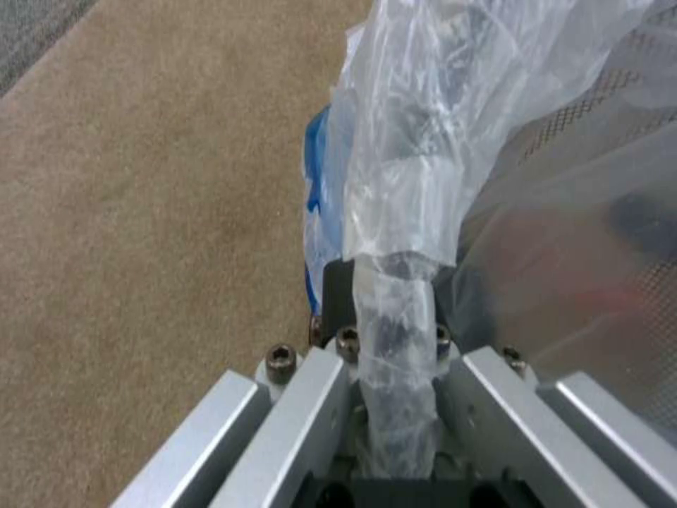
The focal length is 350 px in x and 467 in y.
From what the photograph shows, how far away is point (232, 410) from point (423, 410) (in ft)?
0.16

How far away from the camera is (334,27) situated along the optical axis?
0.56 meters

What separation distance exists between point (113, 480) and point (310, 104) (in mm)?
403

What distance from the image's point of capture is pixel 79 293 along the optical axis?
13.87 inches

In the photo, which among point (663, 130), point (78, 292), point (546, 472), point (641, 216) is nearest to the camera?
point (546, 472)

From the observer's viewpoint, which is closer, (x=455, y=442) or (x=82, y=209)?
(x=455, y=442)

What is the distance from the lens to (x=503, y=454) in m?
0.08

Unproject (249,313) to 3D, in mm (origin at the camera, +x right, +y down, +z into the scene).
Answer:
(-99, 47, 383)

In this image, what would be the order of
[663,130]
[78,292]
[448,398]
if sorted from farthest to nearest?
[78,292]
[663,130]
[448,398]

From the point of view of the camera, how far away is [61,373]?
328mm

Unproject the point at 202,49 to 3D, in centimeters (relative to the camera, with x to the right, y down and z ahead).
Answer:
(-19.6, -22.5, 48.6)

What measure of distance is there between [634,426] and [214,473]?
0.09m

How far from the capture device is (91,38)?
1.513 ft

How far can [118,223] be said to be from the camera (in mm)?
382

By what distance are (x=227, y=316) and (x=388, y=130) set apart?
1.058ft

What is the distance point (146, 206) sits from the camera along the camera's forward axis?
1.292 feet

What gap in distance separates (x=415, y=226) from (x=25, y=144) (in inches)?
19.96

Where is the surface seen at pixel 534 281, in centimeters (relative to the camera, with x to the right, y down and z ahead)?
(14.5, 1.3, 25.0)

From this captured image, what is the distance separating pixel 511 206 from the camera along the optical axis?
9.34 inches

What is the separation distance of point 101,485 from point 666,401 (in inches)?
16.89

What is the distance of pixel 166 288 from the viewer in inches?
14.60

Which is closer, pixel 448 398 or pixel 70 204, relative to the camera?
pixel 448 398

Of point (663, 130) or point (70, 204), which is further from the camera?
point (70, 204)
